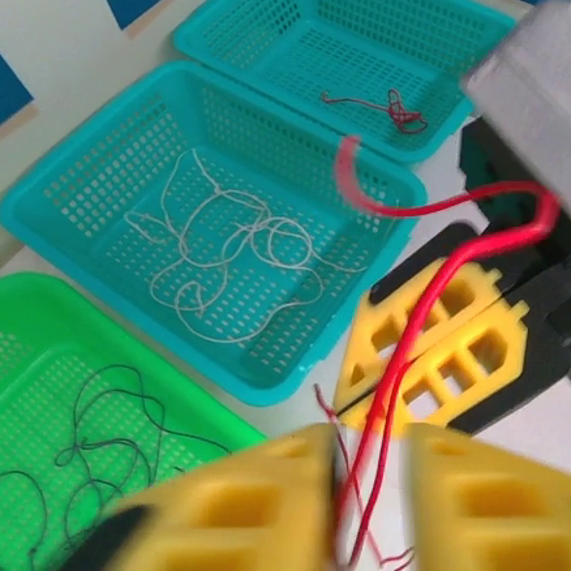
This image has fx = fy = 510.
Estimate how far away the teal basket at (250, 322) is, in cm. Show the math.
Physical size ≈ 26.2 cm
Edge pixels: (132, 321), (289, 109)
Size in pixels = √((289 - 132)² + (321 - 109)²) = 264 px
Depth = focal length × physical size / size in pixels = 510 × 26.2 / 264 = 50.6 cm
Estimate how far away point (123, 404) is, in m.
0.494
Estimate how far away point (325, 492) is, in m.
0.069
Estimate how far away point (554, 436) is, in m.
0.485
